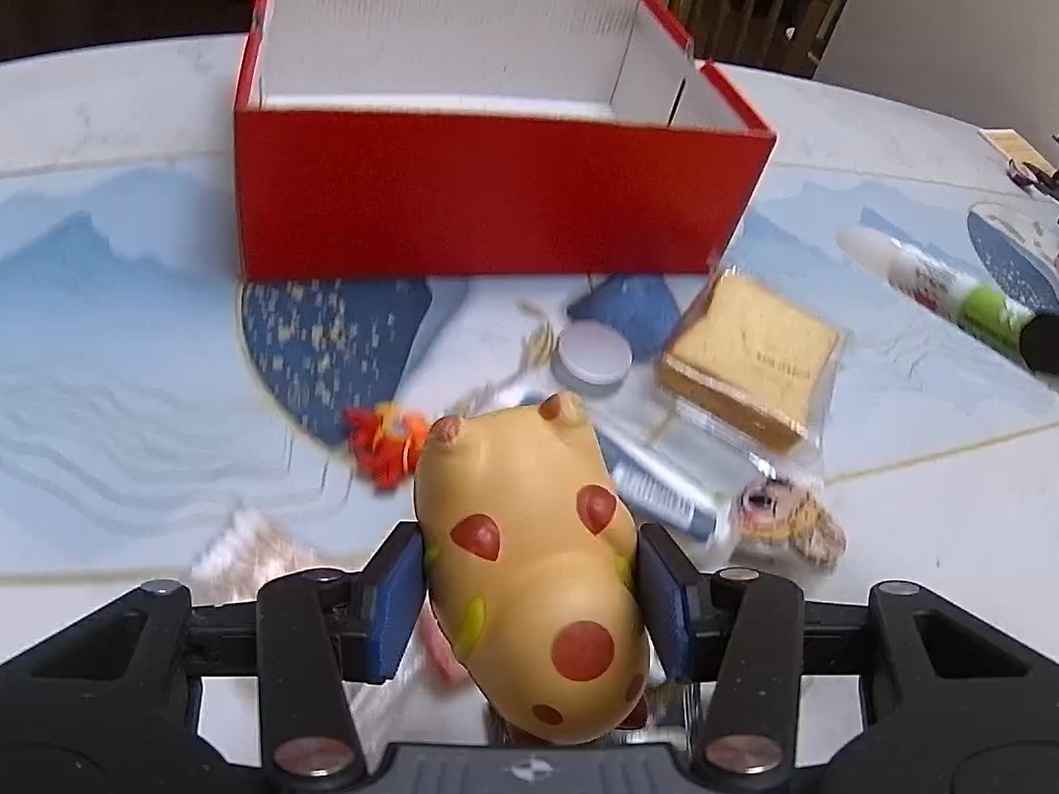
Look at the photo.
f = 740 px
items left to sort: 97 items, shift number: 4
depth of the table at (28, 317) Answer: Depth: 321 mm.
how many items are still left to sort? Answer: 97 items
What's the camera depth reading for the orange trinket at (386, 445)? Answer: 305 mm or so.
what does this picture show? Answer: a gripper holding a spotted yellowish toy above a table of small objects, with an open red box behind it.
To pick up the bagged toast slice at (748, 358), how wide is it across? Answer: About 88 mm.
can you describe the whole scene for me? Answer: a black gripper with blue pads is holding a yellowish toy with reddish spots over a table with a blue and white mountain design. an open red box with a white inside sits at the back. small items are scattered around, including a bread-like thing in a clear wrapper and a marker-like tube with a green band.
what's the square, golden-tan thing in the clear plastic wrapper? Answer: it looks like a slice of toast or bread, possibly a toy one.
